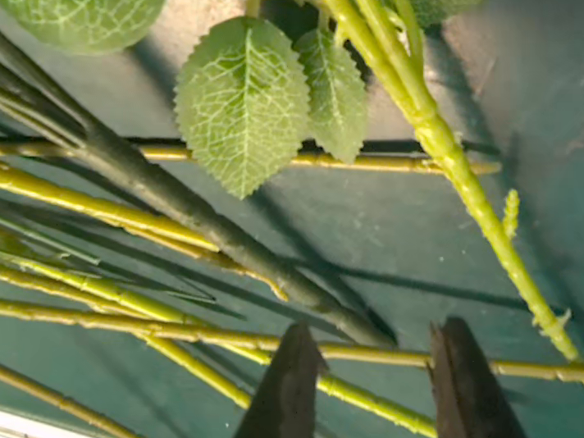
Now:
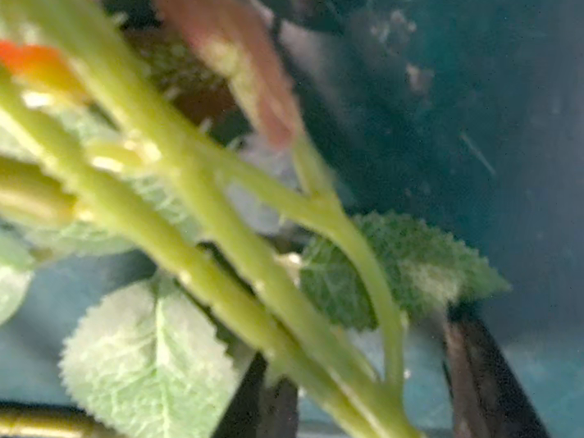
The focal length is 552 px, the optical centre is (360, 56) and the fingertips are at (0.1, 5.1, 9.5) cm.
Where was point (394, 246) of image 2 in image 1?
out of view
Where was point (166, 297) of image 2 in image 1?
[253, 27]
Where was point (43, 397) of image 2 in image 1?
[158, 131]
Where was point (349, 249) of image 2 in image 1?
out of view
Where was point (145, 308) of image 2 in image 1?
[239, 36]
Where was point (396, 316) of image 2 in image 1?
[415, 23]
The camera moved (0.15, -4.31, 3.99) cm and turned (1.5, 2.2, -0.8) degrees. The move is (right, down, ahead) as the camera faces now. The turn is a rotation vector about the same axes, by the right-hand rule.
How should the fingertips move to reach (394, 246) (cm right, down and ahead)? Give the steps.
Match in image 1: out of view, so can't triangulate
Depth by eye ~ 8.1 cm
Right of the camera ~ 0.5 cm
Down from the camera ~ 2.6 cm
Offset = (right, down, depth) - fingertips = (0.5, 2.6, 8.1) - (0.1, 5.1, 9.5) = (0.4, -2.5, -1.4) cm
Between the fingers? no
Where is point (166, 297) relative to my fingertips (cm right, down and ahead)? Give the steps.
Match in image 1: (253, 27)
Lens distortion: small
With the camera's turn undone = (253, 27) rotated by (-1.5, -2.2, 0.8) degrees = (231, 40)
Disparity in y = 40 - 297 = -257 px
Pixels from centre = 40 - 56 = -16 px
Depth = (focal length * move down - pixels from centre * move ahead) / disparity = (552 * (-4.31) - (-16) * 3.99) / (-257) = (-2379.12 - (-63.84)) / (-257) = -2315.28 / (-257) = 9.0 cm
Right of the camera ~ -3.2 cm
Down from the camera ~ 3.7 cm
Offset = (right, down, depth) - fingertips = (-3.2, 3.7, 9.0) - (0.1, 5.1, 9.5) = (-3.3, -1.4, -0.5) cm
Between the fingers? maybe
